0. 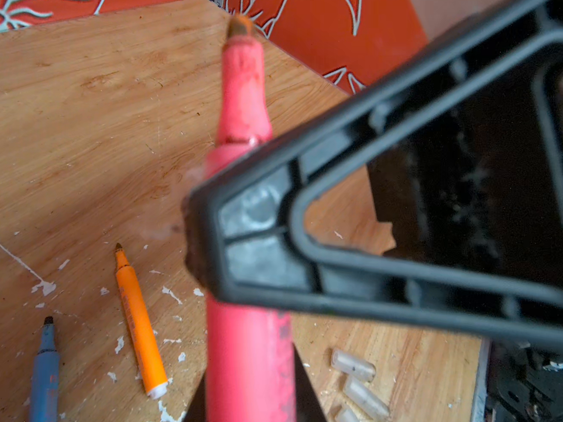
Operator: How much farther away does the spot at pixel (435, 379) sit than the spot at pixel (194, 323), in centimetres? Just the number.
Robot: 5.3
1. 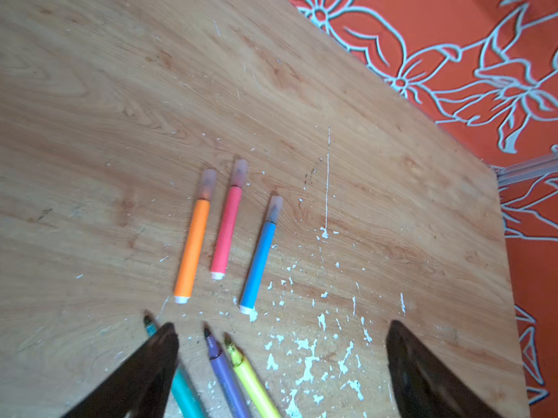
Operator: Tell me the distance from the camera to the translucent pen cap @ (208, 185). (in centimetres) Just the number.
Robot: 26.6
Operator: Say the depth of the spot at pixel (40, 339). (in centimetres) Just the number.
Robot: 18.8
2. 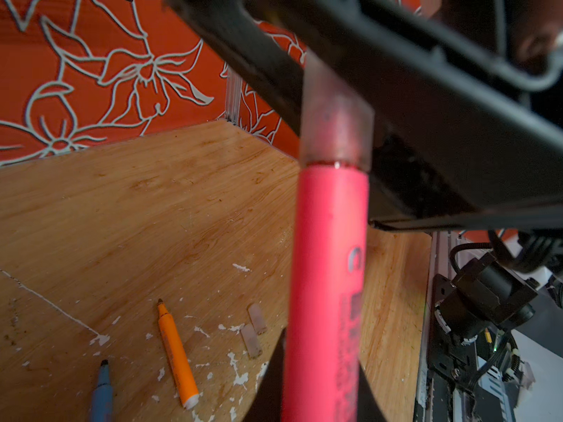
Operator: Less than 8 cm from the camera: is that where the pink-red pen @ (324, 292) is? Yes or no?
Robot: yes
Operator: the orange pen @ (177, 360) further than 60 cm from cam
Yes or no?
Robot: no
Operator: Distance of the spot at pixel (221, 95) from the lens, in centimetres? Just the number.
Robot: 79.1
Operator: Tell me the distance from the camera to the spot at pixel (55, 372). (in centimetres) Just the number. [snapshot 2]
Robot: 26.7
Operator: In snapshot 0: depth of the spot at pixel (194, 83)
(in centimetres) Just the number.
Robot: 43.3
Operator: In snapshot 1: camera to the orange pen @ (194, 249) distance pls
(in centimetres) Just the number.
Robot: 24.3
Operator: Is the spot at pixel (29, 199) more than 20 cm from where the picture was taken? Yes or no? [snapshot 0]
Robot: yes
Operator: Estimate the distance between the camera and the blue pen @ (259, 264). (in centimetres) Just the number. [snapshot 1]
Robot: 27.1
